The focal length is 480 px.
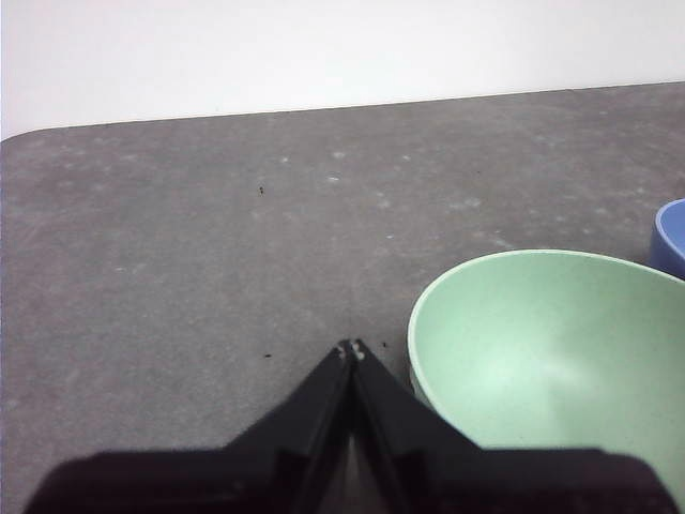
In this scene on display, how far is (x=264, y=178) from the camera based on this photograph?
1.791 feet

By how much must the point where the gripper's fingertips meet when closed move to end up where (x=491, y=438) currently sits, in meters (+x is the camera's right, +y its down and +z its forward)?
(0.069, 0.060, 0.119)

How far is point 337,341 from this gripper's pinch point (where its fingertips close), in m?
0.197

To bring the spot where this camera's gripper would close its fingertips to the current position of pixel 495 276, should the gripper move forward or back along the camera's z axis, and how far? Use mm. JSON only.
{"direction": "forward", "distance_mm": 136}

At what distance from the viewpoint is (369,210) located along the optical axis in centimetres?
47.6

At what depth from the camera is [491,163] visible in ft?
1.850

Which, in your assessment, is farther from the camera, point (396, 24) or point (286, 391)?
point (396, 24)

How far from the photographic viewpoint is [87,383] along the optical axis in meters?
0.294

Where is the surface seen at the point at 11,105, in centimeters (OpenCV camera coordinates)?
(-48.5, -21.8, 69.6)

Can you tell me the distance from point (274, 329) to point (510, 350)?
0.153 meters

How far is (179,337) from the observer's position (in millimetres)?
326

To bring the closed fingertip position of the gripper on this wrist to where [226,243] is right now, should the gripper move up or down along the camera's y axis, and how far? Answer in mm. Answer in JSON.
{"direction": "up", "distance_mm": 42}

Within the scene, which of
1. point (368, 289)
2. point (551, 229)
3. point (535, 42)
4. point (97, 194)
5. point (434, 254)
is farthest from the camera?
point (535, 42)

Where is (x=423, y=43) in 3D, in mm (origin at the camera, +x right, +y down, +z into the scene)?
(110, -326, 741)

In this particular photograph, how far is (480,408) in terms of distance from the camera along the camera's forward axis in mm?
254

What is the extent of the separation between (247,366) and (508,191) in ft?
1.088

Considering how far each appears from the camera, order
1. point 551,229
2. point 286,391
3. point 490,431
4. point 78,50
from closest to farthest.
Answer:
point 490,431
point 286,391
point 551,229
point 78,50

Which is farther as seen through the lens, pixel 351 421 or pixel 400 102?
pixel 400 102

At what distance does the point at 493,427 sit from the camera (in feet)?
0.811

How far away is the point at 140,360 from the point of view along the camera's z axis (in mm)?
309

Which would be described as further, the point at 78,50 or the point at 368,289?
the point at 78,50

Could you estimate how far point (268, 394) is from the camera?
0.283 metres

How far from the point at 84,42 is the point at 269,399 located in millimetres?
630

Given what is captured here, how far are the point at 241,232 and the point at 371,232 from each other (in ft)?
0.390

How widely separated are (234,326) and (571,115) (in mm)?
593

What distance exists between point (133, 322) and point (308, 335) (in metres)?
0.124

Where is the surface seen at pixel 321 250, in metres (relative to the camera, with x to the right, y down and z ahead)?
(-0.025, -0.007, 0.415)
